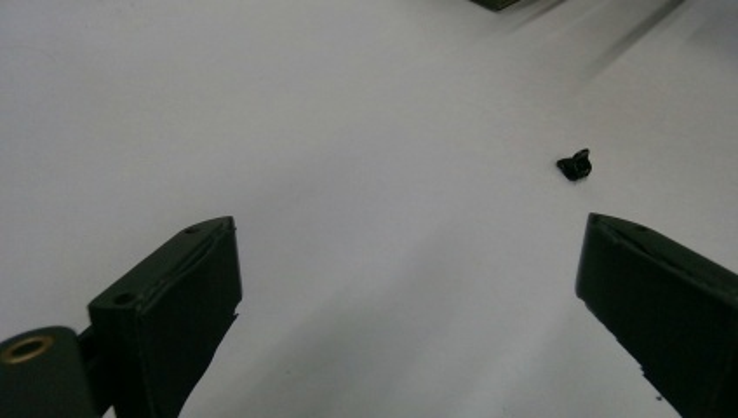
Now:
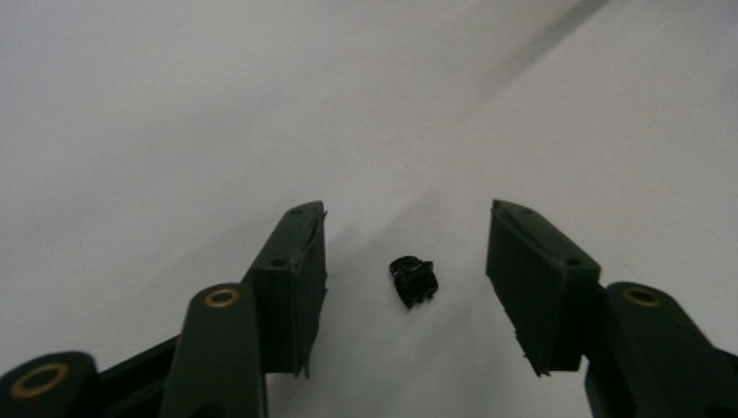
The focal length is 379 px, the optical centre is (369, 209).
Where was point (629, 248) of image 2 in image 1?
[704, 158]
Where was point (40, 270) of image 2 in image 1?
[359, 165]
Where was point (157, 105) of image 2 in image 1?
[389, 90]
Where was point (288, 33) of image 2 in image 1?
[450, 54]
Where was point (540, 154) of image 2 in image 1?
[629, 111]
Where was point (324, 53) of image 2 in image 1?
[475, 63]
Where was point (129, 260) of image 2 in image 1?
[405, 161]
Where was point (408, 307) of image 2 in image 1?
[573, 183]
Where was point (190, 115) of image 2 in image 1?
[410, 95]
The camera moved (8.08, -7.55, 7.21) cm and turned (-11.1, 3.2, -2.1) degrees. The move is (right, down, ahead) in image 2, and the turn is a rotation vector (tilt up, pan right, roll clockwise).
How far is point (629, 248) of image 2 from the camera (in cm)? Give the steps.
Same point in image 1: (704, 158)
Lens distortion: small
Without the rotation = (704, 158) rotated by (11.1, -3.2, 2.1) degrees = (684, 97)
Disparity in y = 97 − 248 = -151 px
Pixels from centre = 97 − 209 = -112 px
Depth = (focal length × move down − pixels from centre × move ahead) / disparity = (379 × (-7.55) − (-112) × 7.21) / (-151) = (-2861.45 − (-807.52)) / (-151) = -2053.93 / (-151) = 13.6 cm
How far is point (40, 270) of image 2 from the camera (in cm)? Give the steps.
Same point in image 1: (359, 165)
Lens distortion: small
Without the rotation = (359, 165) rotated by (11.1, -3.2, 2.1) degrees = (340, 87)
Disparity in x = 340 − 40 = 300 px
Pixels from centre = 340 − 369 = -29 px
Depth = (focal length × move right − pixels from centre × move ahead) / disparity = (379 × 8.08 − (-29) × 7.21) / 300 = (3062.32 − (-209.09)) / 300 = 3271.41 / 300 = 10.9 cm
